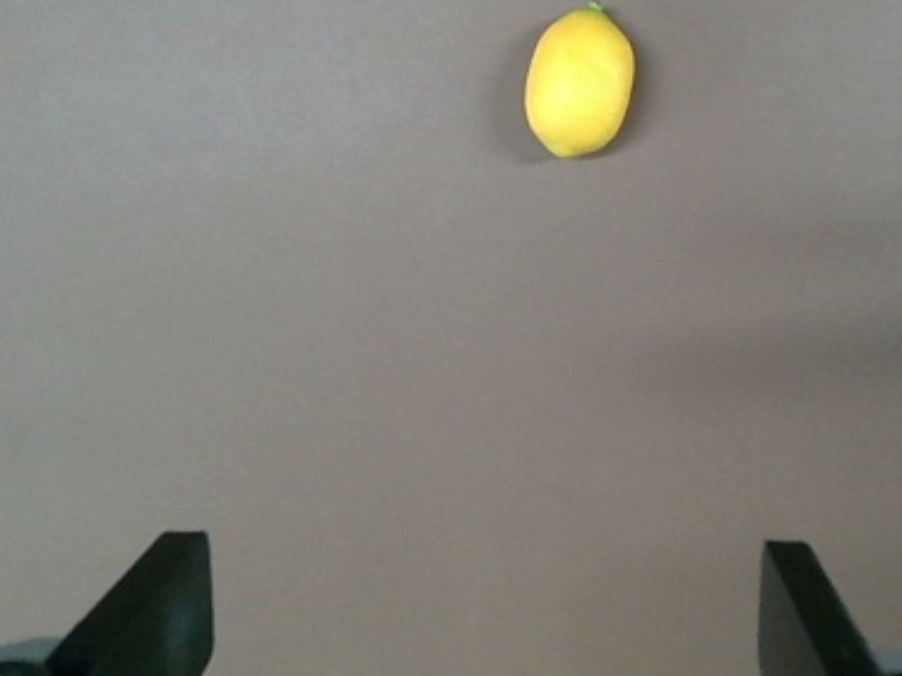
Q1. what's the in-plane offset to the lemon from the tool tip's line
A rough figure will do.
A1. Right by 0.03m, up by 0.13m

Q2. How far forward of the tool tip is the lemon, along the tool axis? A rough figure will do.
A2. Approximately 0.37m

